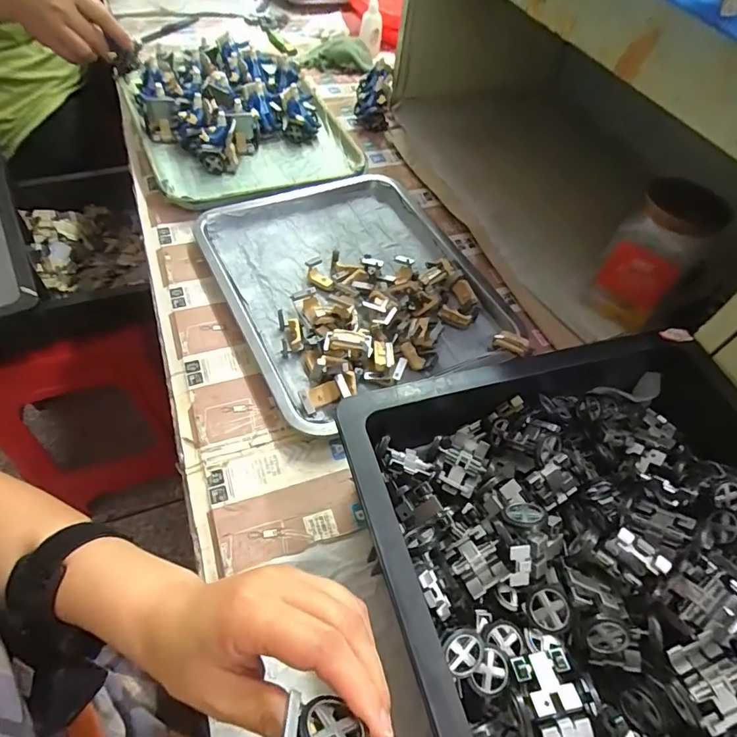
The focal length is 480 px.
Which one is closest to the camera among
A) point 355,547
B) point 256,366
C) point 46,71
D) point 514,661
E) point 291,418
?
point 514,661

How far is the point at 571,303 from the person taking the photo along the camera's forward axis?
0.52 m

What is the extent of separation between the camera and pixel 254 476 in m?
0.39

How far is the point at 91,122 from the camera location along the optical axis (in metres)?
1.04

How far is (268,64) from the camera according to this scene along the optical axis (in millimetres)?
687

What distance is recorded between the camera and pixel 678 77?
358mm

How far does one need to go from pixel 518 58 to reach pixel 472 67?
69 mm

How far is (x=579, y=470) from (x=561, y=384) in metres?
0.08

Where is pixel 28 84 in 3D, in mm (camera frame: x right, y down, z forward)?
(-625, -522, 874)

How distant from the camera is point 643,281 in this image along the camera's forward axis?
467 millimetres

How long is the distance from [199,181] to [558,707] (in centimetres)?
61.2

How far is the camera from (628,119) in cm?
51.9

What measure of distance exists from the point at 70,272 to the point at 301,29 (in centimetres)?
60.0

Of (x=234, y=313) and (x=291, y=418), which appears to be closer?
(x=291, y=418)

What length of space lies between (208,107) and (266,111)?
0.278 feet

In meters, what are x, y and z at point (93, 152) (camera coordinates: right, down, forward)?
(-0.635, -0.498, 1.099)

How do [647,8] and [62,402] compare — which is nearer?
[647,8]

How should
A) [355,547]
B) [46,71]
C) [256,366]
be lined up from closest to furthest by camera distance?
[355,547]
[256,366]
[46,71]

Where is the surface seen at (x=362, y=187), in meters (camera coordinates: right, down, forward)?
(-0.007, -0.231, 0.605)

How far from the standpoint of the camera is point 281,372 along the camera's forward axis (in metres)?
0.44

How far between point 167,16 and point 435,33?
1.673 feet

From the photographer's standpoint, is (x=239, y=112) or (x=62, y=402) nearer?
(x=239, y=112)

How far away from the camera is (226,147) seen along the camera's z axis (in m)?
0.58
